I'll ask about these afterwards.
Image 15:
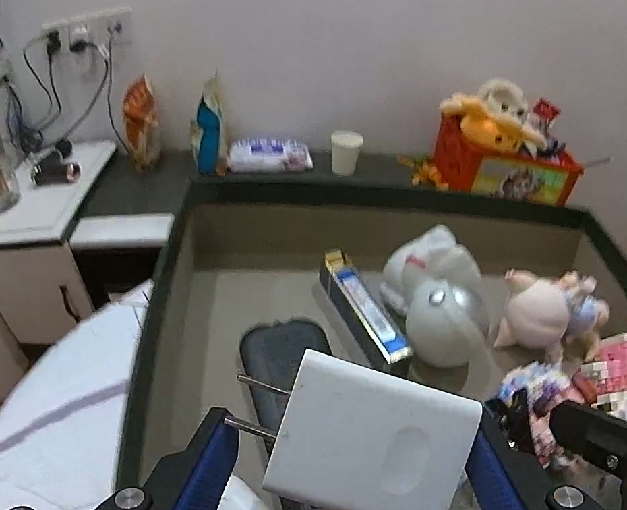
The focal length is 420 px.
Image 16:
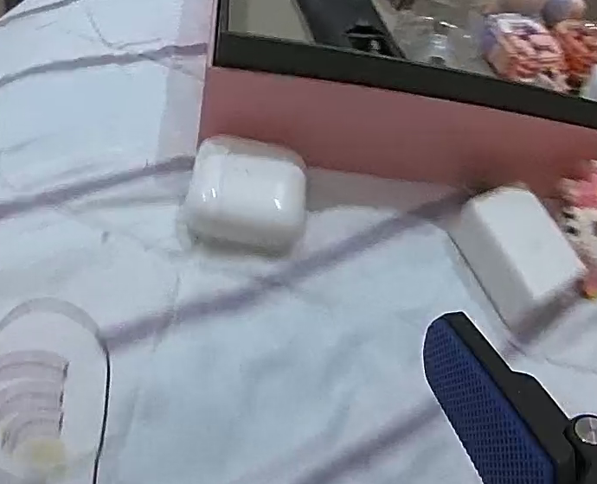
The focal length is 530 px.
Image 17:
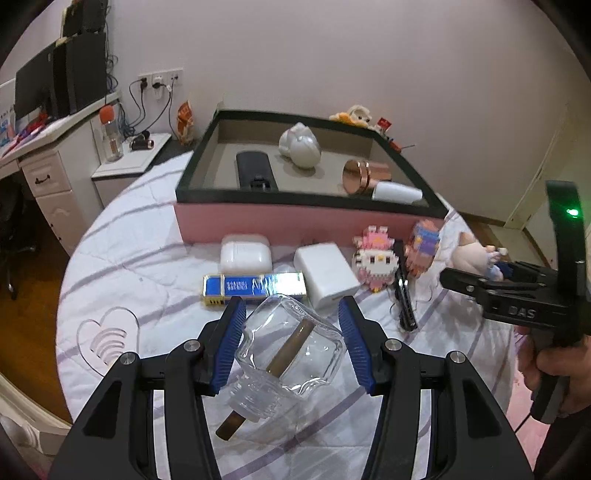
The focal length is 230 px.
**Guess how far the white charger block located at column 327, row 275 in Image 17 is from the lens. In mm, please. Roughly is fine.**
Roughly 179 mm.

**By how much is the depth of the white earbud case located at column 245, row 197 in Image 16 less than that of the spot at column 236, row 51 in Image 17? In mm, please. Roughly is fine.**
560 mm.

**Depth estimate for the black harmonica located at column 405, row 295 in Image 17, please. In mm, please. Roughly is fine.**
Roughly 182 mm.

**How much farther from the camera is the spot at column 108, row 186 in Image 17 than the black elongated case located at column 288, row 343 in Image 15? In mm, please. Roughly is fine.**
539 mm.

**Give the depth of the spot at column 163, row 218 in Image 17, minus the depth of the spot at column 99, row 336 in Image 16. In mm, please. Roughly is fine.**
54 mm.

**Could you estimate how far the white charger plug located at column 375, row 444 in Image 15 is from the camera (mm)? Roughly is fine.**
Roughly 92 mm.

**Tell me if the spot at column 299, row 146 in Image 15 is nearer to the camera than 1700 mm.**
Yes.

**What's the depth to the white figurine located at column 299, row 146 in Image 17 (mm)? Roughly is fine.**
Roughly 288 mm.

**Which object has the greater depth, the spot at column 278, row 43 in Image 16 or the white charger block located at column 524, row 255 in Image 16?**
The white charger block located at column 524, row 255 in Image 16.

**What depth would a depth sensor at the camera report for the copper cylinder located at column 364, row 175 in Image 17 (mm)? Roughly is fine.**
Roughly 261 mm.

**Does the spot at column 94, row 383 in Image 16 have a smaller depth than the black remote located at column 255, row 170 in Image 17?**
Yes.

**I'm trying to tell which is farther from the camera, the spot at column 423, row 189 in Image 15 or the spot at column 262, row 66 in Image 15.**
The spot at column 262, row 66 in Image 15.

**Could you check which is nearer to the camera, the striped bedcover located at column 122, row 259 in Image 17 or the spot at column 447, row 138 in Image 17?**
The striped bedcover located at column 122, row 259 in Image 17.

